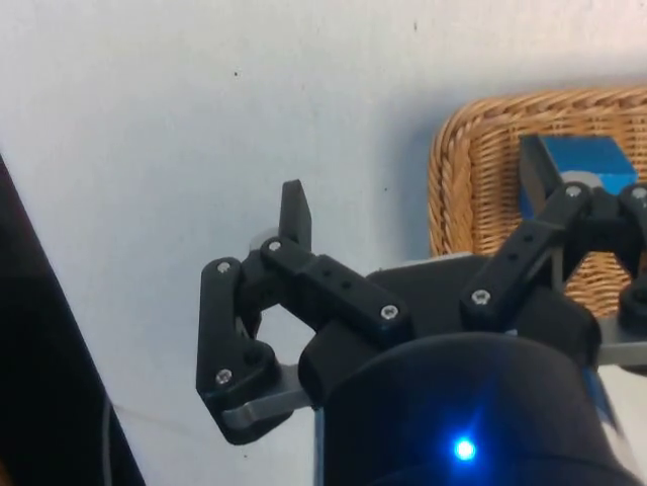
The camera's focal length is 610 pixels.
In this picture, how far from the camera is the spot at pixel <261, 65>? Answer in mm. approx. 386 millimetres
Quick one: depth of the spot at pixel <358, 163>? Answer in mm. approx. 422 millimetres
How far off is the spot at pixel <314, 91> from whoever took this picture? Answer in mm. approx. 393 millimetres
